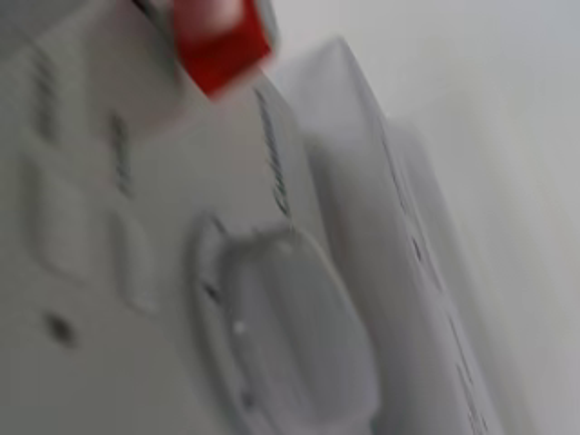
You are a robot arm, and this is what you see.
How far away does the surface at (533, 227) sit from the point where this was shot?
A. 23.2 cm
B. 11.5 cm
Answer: A.
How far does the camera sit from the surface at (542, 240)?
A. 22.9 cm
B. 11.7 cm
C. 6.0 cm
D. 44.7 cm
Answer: A.
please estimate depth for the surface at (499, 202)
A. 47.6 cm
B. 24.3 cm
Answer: B.
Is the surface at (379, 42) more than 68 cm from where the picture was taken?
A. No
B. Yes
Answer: A.
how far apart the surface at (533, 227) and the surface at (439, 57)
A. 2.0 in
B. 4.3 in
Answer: B.
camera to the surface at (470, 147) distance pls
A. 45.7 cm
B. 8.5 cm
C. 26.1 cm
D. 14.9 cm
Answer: C.
